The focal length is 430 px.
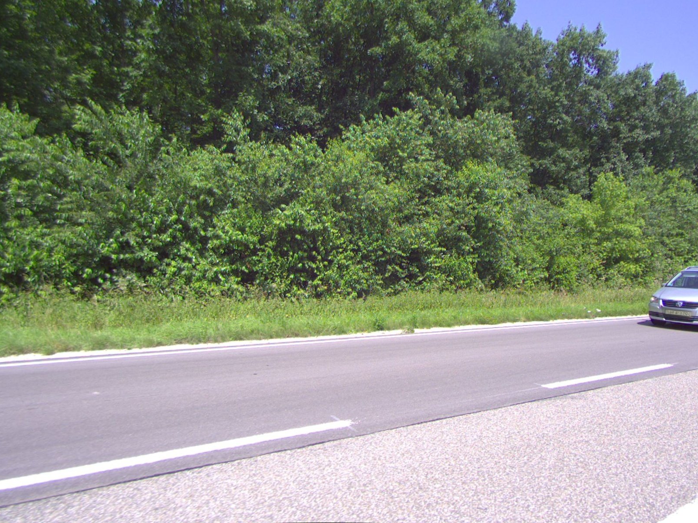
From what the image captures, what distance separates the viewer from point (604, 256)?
23.5 meters

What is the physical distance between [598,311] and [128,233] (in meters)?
14.6

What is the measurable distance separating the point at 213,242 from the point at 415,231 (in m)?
7.26

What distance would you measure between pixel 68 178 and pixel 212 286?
13.7ft

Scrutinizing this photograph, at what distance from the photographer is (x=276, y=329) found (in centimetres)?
893

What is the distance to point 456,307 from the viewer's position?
43.4 ft

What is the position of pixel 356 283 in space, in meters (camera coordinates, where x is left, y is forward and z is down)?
(-0.22, 13.88, 0.70)

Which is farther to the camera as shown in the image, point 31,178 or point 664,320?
point 664,320

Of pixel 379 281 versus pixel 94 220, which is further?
pixel 379 281

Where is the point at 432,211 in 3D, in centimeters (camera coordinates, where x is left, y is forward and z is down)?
(-353, 1847, -206)

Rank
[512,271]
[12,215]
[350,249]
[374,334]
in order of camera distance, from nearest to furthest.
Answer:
[374,334] → [12,215] → [350,249] → [512,271]

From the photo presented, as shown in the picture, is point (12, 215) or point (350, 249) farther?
point (350, 249)

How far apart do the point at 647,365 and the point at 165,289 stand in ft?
33.7

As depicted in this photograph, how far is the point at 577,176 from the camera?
35.8 meters

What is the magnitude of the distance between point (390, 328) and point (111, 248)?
713 cm

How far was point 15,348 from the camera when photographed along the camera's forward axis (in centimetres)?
653

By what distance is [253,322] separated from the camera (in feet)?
29.3

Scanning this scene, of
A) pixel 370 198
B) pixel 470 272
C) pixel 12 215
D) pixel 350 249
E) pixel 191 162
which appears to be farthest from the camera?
pixel 470 272

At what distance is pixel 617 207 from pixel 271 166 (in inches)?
835

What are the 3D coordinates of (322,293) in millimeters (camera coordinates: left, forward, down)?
(856, 13677, 995)

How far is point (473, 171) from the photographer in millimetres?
17417

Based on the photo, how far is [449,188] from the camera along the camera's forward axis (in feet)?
55.3

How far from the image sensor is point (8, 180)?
9872mm
